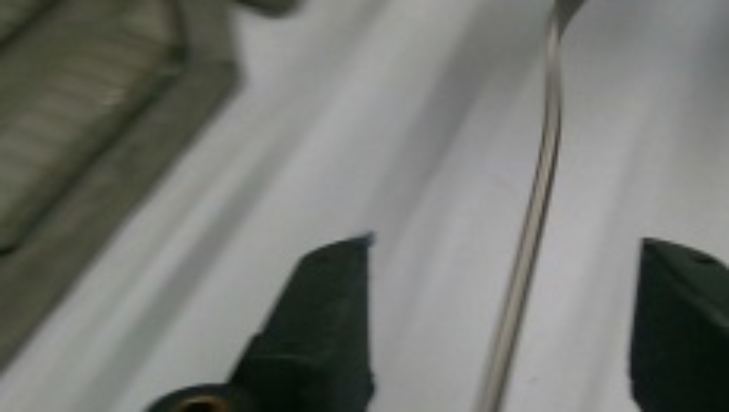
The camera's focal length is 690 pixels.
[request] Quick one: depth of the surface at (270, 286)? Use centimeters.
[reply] 20.8 cm
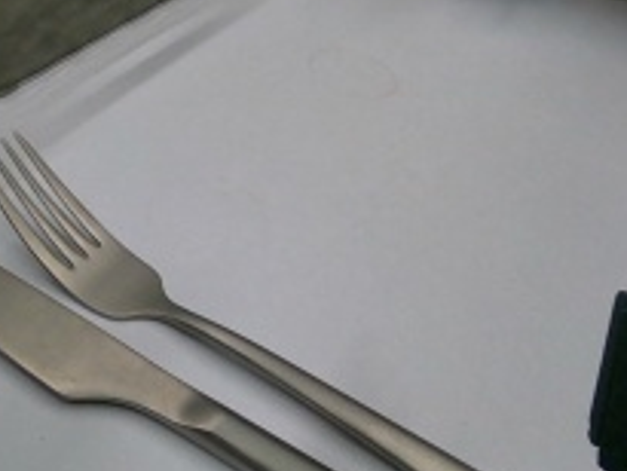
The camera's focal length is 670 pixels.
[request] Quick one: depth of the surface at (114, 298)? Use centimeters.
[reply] 18.0 cm
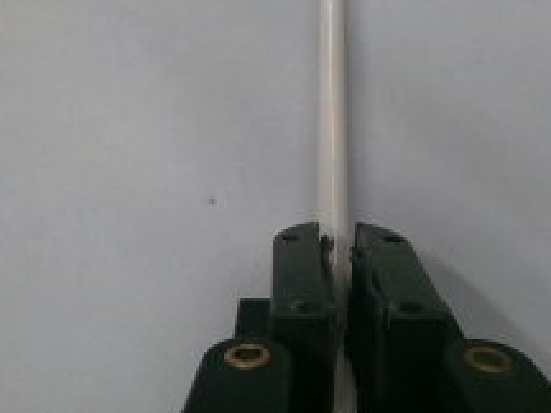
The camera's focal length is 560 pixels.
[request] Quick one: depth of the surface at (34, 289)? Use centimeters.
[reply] 11.8 cm
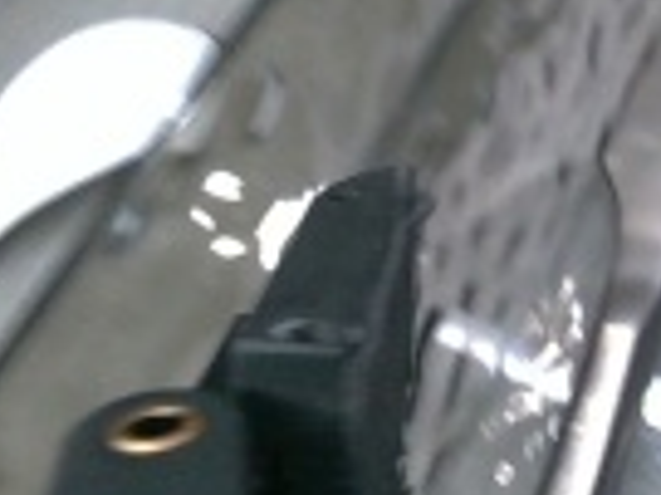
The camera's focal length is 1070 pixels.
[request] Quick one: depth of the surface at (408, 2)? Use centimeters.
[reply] 19.0 cm
